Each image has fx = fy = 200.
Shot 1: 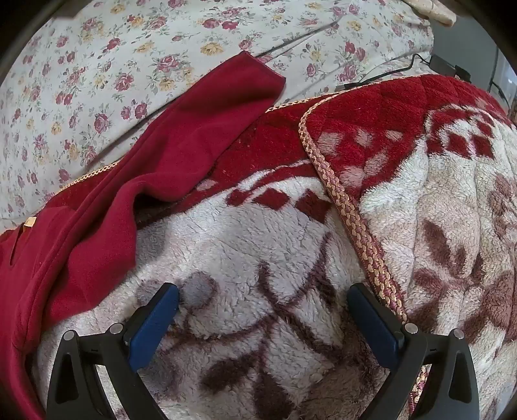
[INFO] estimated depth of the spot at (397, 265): 9.6 cm.
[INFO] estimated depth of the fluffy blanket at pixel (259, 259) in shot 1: 11.6 cm.
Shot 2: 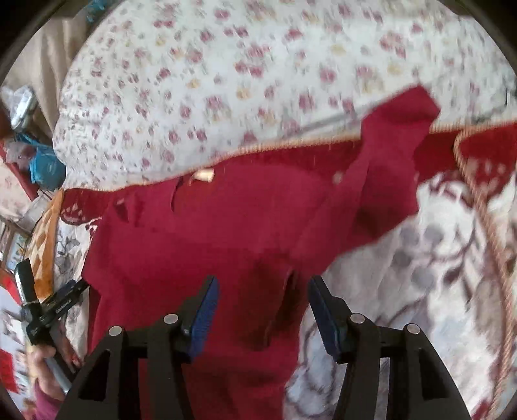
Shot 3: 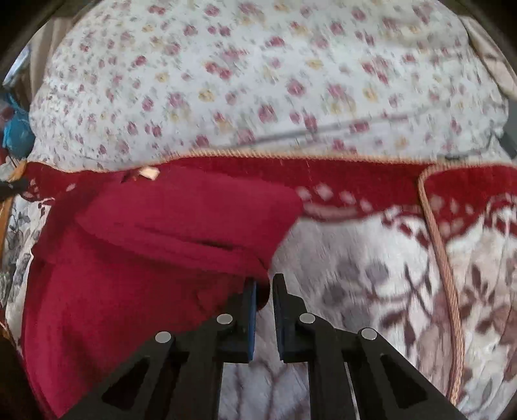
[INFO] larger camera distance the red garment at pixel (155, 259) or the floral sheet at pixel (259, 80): The floral sheet.
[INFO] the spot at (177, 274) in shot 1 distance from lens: 11.1 cm.
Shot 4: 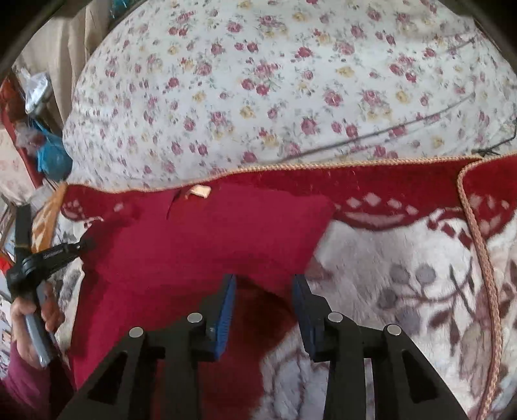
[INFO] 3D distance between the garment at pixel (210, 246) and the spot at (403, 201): 25.5 cm.
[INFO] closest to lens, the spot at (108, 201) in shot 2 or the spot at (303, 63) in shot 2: The spot at (303, 63) in shot 2.
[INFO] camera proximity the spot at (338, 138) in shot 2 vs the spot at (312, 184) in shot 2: The spot at (312, 184) in shot 2.
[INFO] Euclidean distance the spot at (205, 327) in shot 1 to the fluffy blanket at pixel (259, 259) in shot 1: 5.0 cm.
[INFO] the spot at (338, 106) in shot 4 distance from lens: 24.1 cm.
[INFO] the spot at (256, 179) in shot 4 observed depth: 31.9 cm.
